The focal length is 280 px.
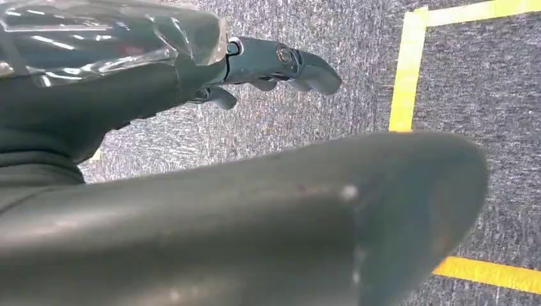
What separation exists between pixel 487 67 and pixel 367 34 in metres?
0.18

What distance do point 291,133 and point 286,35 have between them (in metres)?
0.19

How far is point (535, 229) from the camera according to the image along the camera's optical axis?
389 millimetres

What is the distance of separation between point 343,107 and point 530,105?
0.26m

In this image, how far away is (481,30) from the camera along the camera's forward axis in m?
0.41

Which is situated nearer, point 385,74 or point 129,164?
point 385,74

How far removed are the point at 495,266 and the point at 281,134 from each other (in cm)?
39.5

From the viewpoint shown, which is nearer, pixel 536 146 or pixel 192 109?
pixel 536 146

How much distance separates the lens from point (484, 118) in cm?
40.9

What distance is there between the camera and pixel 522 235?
0.40m

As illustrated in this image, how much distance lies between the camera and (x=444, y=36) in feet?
1.40

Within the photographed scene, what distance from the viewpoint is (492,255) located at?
408 millimetres

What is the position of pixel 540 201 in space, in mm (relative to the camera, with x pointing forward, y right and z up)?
(386, 381, -65)

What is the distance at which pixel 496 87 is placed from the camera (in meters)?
0.40

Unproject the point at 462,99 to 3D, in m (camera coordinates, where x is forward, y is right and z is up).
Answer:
(0.419, 0.294, 0.085)

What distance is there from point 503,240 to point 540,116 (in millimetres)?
184

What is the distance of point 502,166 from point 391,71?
0.711ft

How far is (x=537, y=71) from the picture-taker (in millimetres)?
386

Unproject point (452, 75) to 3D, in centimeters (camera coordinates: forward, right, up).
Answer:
(42.4, 28.2, 12.3)

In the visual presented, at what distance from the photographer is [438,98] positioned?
432 mm
